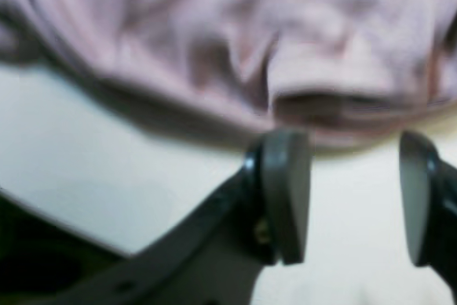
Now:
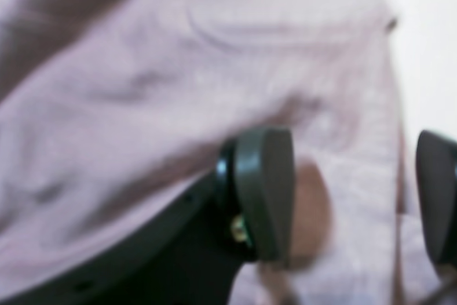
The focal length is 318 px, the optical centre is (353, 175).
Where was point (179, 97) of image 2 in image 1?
out of view
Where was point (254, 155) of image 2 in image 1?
moved
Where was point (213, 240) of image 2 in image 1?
on the gripper
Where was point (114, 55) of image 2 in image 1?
out of view
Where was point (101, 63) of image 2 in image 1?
out of view
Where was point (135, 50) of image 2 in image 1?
out of view
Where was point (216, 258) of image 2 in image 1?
on the gripper
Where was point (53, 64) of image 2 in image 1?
out of view
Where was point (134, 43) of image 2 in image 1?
out of view
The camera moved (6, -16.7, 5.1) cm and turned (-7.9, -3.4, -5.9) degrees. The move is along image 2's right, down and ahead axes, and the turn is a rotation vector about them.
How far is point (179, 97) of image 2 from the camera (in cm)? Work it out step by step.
In image 1: out of view, so can't triangulate
Depth ≈ 12.5 cm
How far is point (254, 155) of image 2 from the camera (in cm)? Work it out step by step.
In image 1: it moved, so can't triangulate
Depth ≈ 8.4 cm
